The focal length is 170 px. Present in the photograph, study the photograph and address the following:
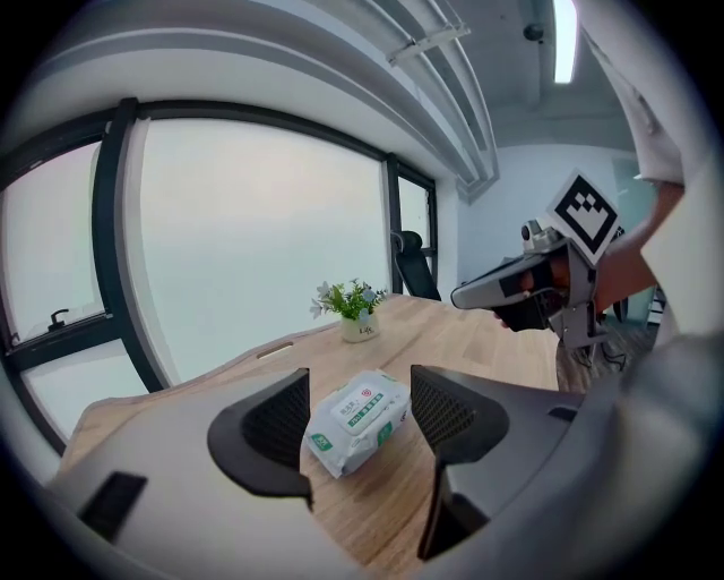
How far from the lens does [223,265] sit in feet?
2.06

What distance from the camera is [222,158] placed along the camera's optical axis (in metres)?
0.52

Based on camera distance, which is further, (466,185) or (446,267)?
(466,185)

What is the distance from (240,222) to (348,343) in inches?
27.62

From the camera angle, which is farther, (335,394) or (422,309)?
(422,309)

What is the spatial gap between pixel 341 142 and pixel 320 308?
107.6cm

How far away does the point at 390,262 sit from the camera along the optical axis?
4.790ft

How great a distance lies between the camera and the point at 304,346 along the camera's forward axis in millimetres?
502

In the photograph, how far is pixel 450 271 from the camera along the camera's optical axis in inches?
77.73

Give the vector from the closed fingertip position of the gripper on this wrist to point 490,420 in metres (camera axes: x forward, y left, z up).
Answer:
(-0.072, -0.033, 0.011)

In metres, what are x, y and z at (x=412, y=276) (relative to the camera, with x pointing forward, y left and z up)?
(0.945, -0.294, 0.056)

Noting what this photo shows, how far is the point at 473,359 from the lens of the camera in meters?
0.37

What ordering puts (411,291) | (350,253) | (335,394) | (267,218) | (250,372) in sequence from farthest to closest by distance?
(350,253) → (411,291) → (267,218) → (250,372) → (335,394)

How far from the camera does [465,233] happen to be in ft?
8.10

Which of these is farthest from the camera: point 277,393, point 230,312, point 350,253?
point 350,253

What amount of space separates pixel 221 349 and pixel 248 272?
1.293ft

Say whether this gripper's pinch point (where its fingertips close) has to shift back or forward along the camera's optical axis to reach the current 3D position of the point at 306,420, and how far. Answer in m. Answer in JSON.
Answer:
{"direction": "back", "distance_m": 0.037}

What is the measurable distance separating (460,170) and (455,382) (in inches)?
110.45

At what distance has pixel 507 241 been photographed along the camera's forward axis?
213.3cm

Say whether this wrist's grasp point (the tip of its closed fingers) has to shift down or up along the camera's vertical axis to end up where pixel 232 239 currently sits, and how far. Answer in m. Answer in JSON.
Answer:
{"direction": "up", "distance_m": 0.263}

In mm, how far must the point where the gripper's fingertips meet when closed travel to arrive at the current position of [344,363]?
342

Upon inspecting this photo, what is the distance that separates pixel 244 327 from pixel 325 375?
591mm

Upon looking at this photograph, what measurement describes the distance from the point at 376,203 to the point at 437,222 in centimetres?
106.9

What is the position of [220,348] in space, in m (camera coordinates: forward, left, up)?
(0.644, 0.662, -0.290)

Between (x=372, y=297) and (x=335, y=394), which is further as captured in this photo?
(x=372, y=297)

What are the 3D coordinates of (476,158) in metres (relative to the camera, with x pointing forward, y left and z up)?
(1.483, -1.361, 1.510)

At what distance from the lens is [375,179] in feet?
4.00
